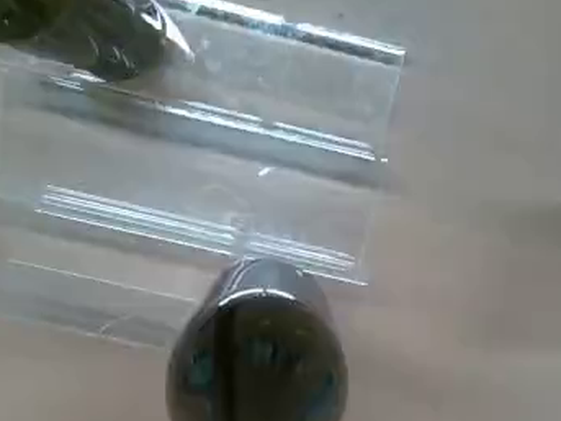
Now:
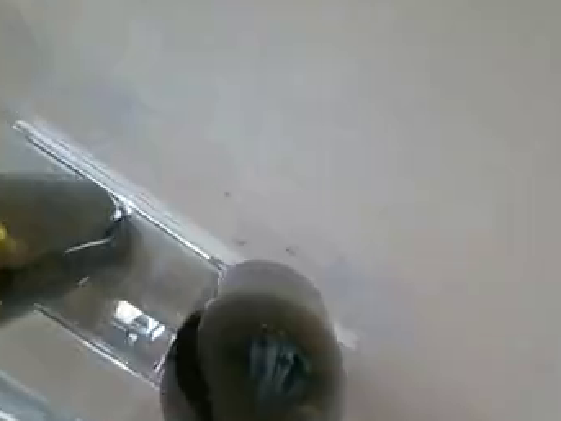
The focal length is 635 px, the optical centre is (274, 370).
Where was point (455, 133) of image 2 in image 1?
out of view
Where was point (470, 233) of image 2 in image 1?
out of view
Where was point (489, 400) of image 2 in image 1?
[553, 58]
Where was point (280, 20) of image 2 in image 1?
out of view
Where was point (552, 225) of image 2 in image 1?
out of view
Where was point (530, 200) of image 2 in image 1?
out of view
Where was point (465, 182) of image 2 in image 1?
out of view
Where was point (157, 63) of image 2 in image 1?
out of view
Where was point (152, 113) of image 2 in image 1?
out of view
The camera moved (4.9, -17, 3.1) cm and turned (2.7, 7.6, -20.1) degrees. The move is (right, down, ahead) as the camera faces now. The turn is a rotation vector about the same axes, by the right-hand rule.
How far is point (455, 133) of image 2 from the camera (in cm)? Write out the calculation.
In image 1: out of view, so can't triangulate
Depth: about 45.7 cm
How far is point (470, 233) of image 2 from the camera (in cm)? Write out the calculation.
In image 1: out of view, so can't triangulate
Depth: about 47.6 cm
